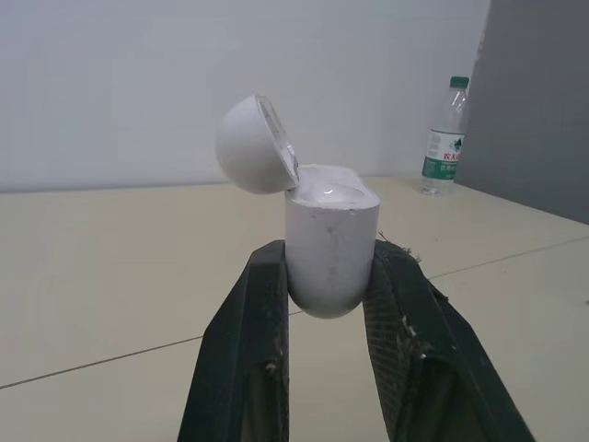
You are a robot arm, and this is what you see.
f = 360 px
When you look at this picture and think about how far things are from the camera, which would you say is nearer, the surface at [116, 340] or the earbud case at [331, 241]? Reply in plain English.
Pretty sure it's the earbud case at [331, 241].
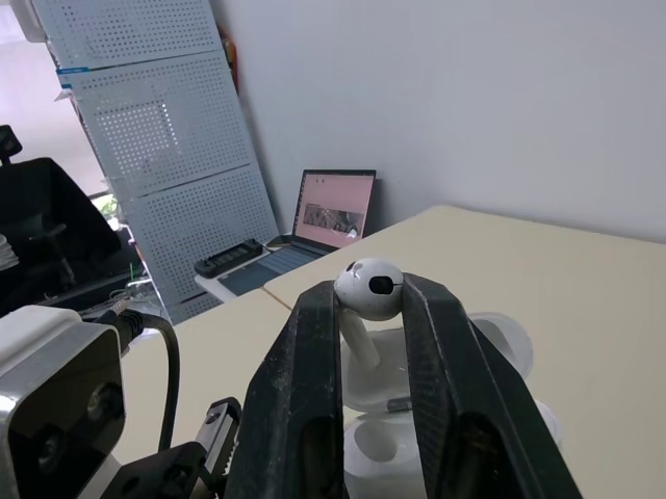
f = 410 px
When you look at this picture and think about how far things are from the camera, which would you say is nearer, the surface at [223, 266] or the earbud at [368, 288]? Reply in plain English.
Pretty sure it's the earbud at [368, 288].
